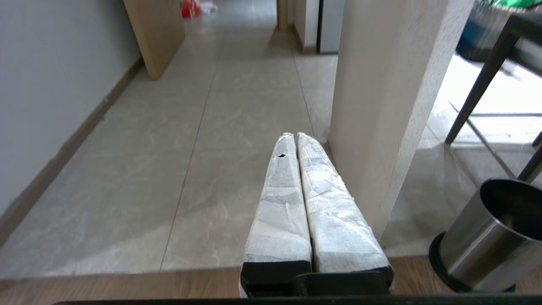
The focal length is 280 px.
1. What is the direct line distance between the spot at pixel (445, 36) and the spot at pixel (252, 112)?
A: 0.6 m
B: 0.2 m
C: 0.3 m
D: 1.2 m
D
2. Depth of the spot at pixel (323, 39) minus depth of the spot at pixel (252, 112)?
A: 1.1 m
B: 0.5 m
B
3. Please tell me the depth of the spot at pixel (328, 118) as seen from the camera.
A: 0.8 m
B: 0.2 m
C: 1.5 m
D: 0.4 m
C
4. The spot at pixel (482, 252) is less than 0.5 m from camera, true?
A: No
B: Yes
A
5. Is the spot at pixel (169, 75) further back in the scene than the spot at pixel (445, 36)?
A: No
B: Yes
B
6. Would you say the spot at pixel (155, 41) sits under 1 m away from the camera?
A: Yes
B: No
B
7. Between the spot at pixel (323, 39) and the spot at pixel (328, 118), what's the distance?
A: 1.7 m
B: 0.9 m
B
